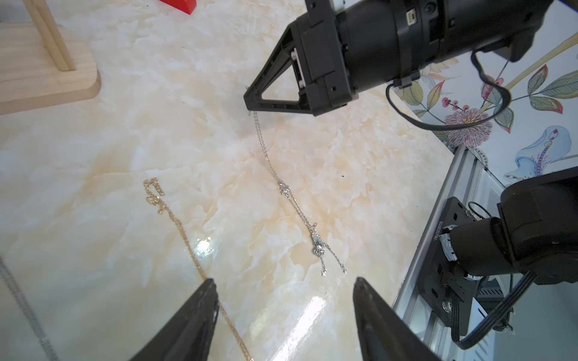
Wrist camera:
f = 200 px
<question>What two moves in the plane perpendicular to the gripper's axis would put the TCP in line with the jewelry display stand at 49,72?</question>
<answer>left: 8.2 in / up: 3.3 in</answer>
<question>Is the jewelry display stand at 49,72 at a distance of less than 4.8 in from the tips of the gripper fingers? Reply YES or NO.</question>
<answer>NO</answer>
